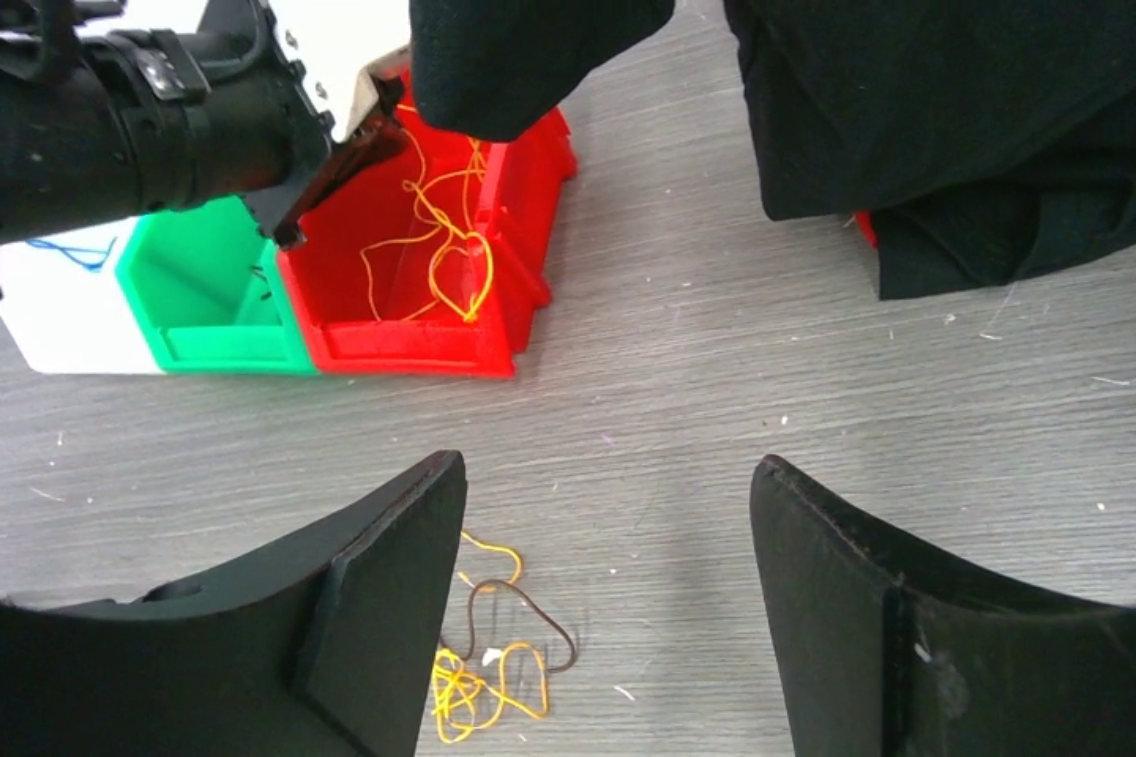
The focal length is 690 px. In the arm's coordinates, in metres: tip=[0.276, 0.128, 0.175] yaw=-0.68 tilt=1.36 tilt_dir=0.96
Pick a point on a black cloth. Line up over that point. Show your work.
Black cloth: pixel (1045, 130)
Going straight down, the gripper lands at: (735, 596)
Error right in the image ~ 0.123 m
Error up in the image ~ 0.107 m
Image right, in the arm's axes = (cos(yaw), sin(yaw)) = (cos(-0.68), sin(-0.68)) = (0.778, -0.629)
Image up, in the arm's axes = (-sin(yaw), cos(yaw)) = (0.629, 0.778)
Move = error right * image right + error up * image up = 0.123 * (0.778, -0.629) + 0.107 * (0.629, 0.778) = (0.163, 0.006) m
Goal = tip + move = (0.276, 0.128) + (0.163, 0.006) = (0.439, 0.134) m
Length of the move = sqrt(0.163**2 + 0.006**2) = 0.163 m
Lined up before the move (within 0.02 m)? 0.163 >= 0.02, so no
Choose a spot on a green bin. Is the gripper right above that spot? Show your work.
Green bin: pixel (199, 276)
Going straight down, the gripper lands at: (735, 596)
Error right in the image ~ -0.321 m
Error up in the image ~ 0.212 m
Image right, in the arm's axes = (cos(yaw), sin(yaw)) = (cos(-0.68), sin(-0.68)) = (0.778, -0.629)
Image up, in the arm's axes = (-sin(yaw), cos(yaw)) = (0.629, 0.778)
Move = error right * image right + error up * image up = -0.321 * (0.778, -0.629) + 0.212 * (0.629, 0.778) = (-0.116, 0.367) m
Goal = tip + move = (0.276, 0.128) + (-0.116, 0.367) = (0.160, 0.495) m
Length of the move = sqrt((-0.116)**2 + 0.367**2) = 0.385 m
Lined up (within 0.02 m)? 0.385 >= 0.02, so no
